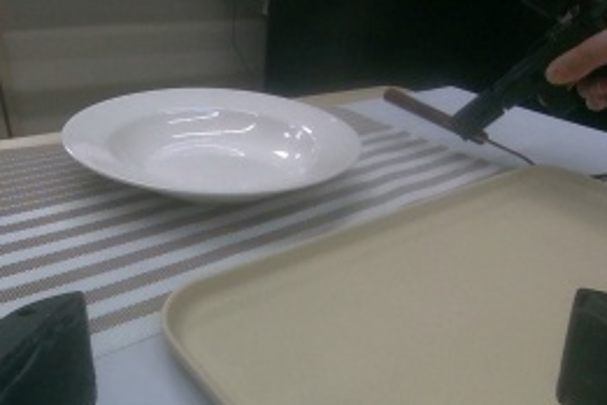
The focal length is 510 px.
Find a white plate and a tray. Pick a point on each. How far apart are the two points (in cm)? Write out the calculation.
White plate: at (196, 145), depth: about 41.6 cm
Tray: at (368, 345), depth: about 23.6 cm
Difference across the image: about 17.8 cm
Depth difference = 41.6 - 23.6 = 18.0 cm
Total distance = sqrt(difference across the image^2 + depth difference^2) = sqrt(17.8^2 + 18.0^2) = 25.3 cm
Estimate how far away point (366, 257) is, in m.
0.30
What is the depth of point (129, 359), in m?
0.22
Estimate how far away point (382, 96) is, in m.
0.61
